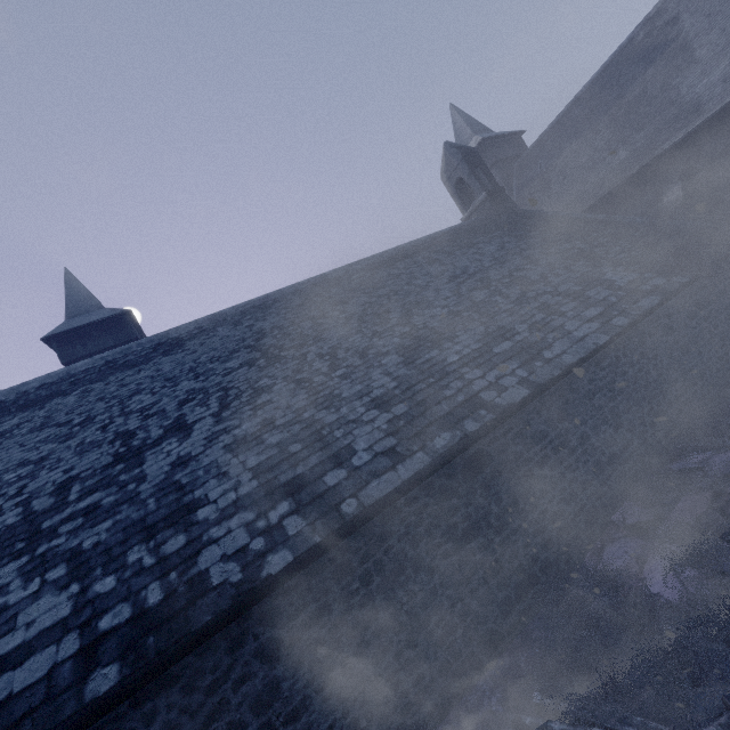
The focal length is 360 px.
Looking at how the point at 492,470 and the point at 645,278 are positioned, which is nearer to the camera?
the point at 492,470

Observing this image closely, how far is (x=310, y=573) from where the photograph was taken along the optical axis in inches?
192

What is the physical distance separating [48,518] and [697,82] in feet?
78.7

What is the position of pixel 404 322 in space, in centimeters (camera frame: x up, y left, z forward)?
(112, -103, 955)

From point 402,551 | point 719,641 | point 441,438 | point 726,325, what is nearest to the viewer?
point 719,641

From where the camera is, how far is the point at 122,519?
559 centimetres

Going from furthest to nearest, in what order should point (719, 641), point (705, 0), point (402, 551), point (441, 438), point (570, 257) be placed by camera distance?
point (705, 0), point (570, 257), point (441, 438), point (402, 551), point (719, 641)

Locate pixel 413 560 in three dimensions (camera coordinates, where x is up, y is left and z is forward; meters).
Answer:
(-2.87, -0.71, 5.35)

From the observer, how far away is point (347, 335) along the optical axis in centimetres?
938

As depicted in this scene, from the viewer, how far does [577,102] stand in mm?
20219

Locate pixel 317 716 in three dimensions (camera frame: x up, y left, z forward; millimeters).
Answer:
(-4301, 579, 4461)

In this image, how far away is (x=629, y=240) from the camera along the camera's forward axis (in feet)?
40.1

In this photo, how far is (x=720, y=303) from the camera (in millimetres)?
9914

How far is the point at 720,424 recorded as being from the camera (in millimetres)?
7062

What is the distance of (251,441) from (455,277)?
26.5ft

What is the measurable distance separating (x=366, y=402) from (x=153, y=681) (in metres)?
4.78

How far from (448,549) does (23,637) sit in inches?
217

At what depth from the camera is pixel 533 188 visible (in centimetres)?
2256

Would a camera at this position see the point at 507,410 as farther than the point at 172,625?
Yes

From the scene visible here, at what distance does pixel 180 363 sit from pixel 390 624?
7.93 metres

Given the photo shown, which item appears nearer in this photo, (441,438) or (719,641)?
(719,641)

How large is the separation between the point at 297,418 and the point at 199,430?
6.45 feet

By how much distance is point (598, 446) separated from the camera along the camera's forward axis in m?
7.11
